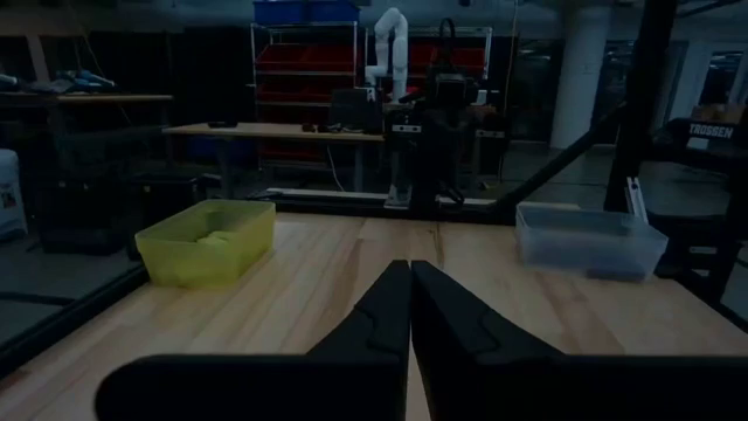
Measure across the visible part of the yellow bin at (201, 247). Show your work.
True size ≈ 19.1 cm
Edge pixels: (137, 243), (271, 243)
Size in pixels = 271 − 137 = 134 px
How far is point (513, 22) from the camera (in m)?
4.081
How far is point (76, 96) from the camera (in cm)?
280.8
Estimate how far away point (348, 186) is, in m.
3.256
